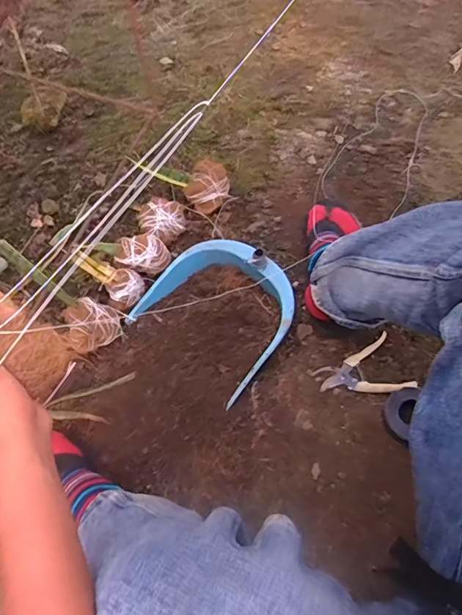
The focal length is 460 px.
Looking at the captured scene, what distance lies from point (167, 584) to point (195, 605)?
2.8 centimetres

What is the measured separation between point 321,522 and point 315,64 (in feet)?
3.385

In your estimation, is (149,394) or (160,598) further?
(149,394)

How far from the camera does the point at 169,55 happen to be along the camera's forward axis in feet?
3.715

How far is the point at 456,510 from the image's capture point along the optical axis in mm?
465

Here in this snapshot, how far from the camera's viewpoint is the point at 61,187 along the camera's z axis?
96.4 cm

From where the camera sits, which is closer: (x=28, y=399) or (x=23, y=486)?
(x=23, y=486)

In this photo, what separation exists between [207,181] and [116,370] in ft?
1.316

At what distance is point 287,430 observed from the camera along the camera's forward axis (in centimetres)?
74.2

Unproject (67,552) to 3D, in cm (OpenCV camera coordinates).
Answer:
(-12.0, 17.9, 33.3)

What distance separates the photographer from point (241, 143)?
1.017m

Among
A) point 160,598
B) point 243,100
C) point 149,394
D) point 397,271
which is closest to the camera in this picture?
point 160,598

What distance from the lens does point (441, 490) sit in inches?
19.15

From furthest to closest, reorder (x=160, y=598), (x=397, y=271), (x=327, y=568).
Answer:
(x=327, y=568), (x=397, y=271), (x=160, y=598)

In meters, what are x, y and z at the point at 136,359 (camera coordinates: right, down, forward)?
(-0.165, 0.091, 0.792)

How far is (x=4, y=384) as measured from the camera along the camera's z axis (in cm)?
37.0

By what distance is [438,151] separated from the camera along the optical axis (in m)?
0.985

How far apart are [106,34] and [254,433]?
1062mm

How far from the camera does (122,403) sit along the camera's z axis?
766 millimetres

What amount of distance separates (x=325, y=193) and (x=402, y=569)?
2.275 feet

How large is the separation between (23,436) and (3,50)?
46.01 inches

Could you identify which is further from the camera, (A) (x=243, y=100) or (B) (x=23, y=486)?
(A) (x=243, y=100)

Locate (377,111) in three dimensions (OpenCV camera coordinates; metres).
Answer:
(0.335, -0.449, 1.043)
